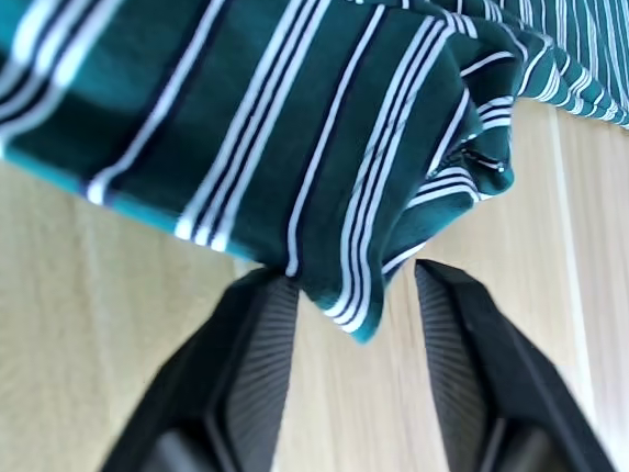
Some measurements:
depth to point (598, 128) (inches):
9
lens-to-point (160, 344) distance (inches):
4
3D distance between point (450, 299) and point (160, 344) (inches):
3
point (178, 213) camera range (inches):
4
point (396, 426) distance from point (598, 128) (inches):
9
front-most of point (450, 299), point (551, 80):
point (450, 299)
